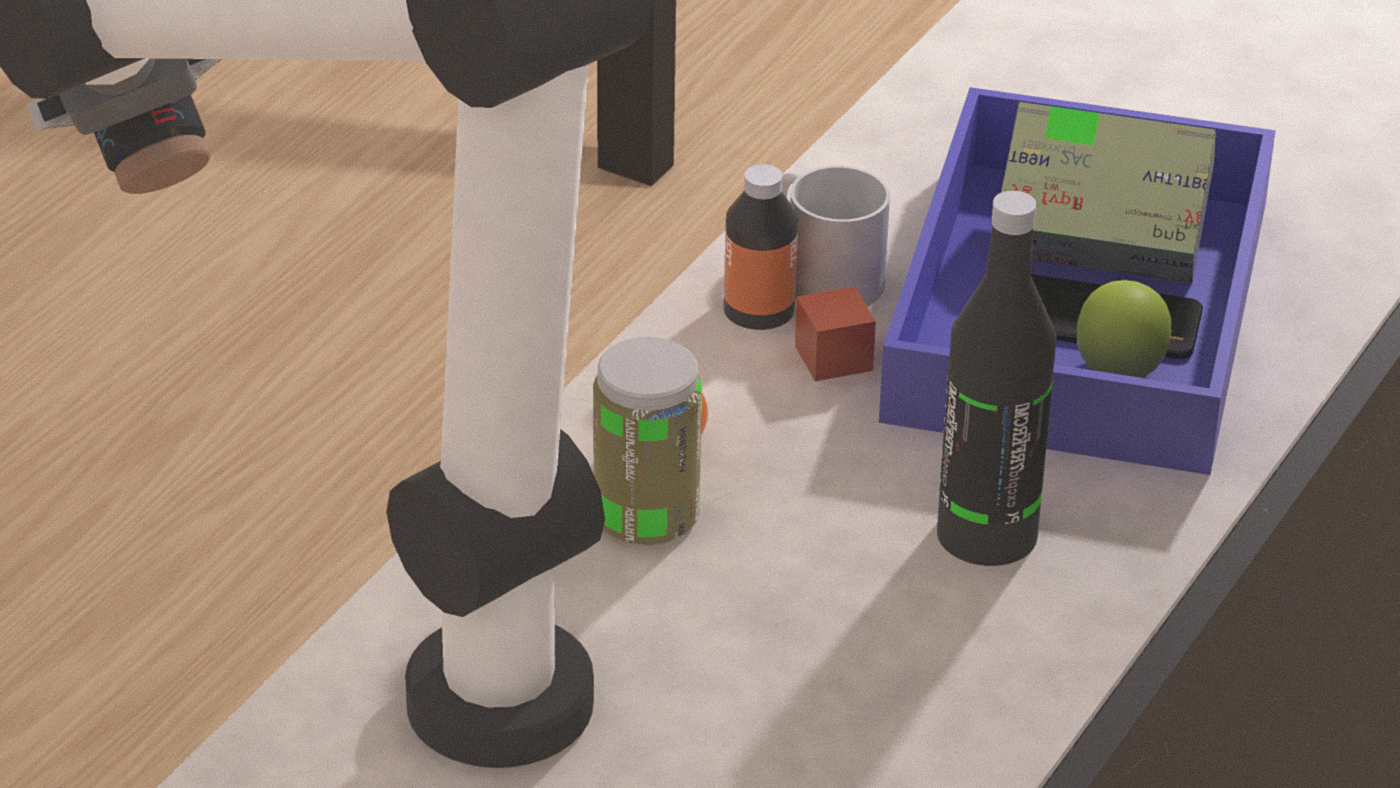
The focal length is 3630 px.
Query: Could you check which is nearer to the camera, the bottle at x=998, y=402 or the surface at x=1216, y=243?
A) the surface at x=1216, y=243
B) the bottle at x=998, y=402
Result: B
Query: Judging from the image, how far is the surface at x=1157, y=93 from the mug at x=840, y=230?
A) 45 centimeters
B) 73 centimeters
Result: A
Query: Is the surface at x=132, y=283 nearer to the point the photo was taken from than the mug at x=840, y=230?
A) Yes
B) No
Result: B
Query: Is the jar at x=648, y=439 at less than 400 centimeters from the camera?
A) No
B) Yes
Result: B
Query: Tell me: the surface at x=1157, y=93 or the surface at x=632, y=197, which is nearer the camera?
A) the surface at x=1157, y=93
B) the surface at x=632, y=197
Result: A
